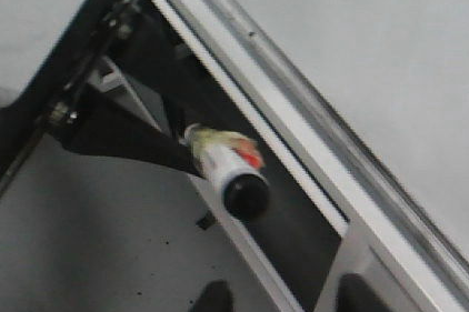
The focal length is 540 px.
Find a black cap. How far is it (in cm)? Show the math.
Location: (246, 195)
Opposite edges: (223, 197), (268, 197)
Span in pixels = 268 - 223 = 45 px
Physical span ≈ 1.5 cm
Distance = focal length · physical span / span in pixels = 540 · 1.5 / 45 = 18.0 cm
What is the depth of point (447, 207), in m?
0.254
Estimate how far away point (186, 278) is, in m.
1.138
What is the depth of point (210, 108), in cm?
23.1
